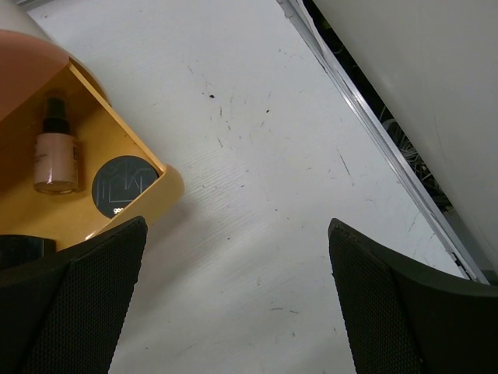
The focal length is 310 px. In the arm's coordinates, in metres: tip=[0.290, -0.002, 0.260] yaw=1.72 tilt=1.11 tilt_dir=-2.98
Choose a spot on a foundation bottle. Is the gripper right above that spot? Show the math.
Foundation bottle: pixel (56, 152)
Going straight down, the gripper lands at: (245, 247)
Offset right in the image ≈ -0.173 m
Offset up in the image ≈ 0.078 m
Image right, in the arm's axes = (cos(yaw), sin(yaw)) = (cos(1.72), sin(1.72)) = (-0.149, 0.989)
Image up, in the arm's axes = (-sin(yaw), cos(yaw)) = (-0.989, -0.149)
Move = offset right × image right + offset up × image up = -0.173 × (-0.149, 0.989) + 0.078 × (-0.989, -0.149) = (-0.051, -0.183) m
Goal = tip + move = (0.290, -0.002) + (-0.051, -0.183) = (0.239, -0.185) m
Distance to move = √((-0.051)² + (-0.183)²) = 0.190 m
Lined up (within 0.02 m)? 0.190 ≥ 0.02, so no
